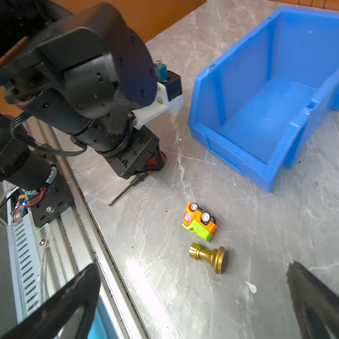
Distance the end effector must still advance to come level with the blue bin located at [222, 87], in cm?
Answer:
26 centimeters.
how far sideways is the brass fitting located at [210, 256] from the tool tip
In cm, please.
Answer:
Right: 2 centimeters.
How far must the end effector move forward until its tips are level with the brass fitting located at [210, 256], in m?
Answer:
0.10 meters.
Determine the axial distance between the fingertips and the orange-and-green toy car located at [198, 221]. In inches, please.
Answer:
5 inches.
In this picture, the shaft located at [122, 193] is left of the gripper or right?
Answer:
Left.
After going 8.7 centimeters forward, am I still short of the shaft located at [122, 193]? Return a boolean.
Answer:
True
